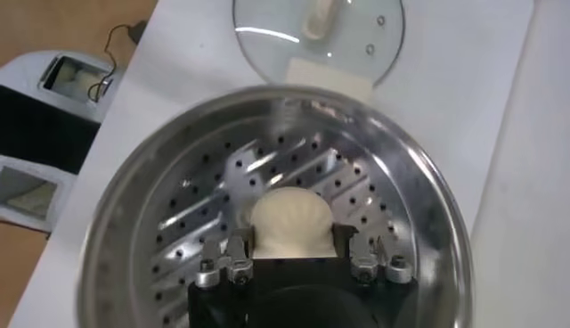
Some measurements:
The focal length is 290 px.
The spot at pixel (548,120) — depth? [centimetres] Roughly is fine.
49 centimetres

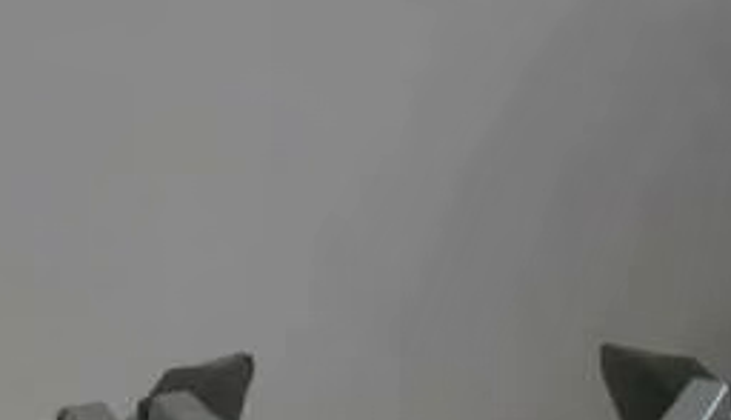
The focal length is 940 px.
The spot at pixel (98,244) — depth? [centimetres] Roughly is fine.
55 centimetres

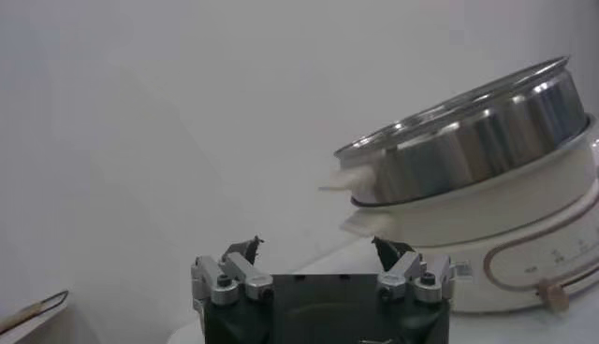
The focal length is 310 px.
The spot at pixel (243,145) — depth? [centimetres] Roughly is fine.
65 centimetres

